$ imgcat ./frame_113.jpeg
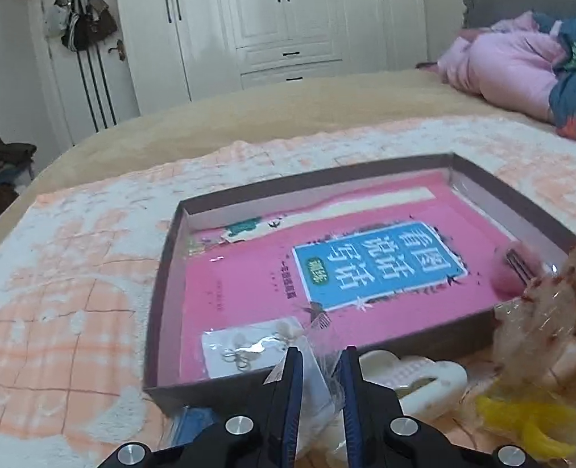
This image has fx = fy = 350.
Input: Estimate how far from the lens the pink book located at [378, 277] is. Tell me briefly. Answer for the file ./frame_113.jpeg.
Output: 249 mm or so.
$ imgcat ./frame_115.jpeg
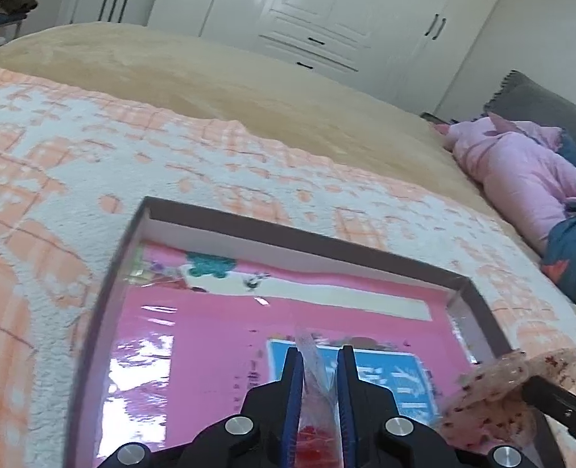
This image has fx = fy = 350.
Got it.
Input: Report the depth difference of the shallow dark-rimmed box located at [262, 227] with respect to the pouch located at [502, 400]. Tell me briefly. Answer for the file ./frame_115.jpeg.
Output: Around 85 mm deeper.
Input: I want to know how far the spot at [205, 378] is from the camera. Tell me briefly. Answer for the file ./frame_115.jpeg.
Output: 178 mm, roughly.
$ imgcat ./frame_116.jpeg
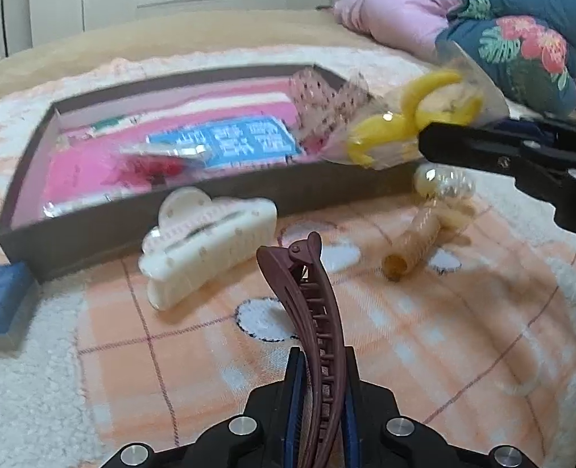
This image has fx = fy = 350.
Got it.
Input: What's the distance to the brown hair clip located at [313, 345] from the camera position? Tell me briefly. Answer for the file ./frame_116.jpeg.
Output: Somewhere near 98 mm.
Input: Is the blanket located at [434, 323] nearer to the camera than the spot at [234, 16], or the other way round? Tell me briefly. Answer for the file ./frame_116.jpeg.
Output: Should be the blanket located at [434, 323].
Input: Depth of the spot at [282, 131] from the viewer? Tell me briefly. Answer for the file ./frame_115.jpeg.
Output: Somewhere near 573 mm.
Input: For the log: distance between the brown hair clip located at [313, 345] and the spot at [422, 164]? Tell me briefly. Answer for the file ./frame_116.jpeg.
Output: approx 184 mm
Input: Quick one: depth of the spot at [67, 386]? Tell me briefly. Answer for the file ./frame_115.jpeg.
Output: Somewhere near 141 mm.
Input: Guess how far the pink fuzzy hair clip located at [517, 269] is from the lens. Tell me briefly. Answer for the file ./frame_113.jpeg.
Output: The pink fuzzy hair clip located at [517, 269] sits about 201 mm away.
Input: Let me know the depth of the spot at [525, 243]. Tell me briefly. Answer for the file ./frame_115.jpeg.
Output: The spot at [525, 243] sits about 691 mm away.
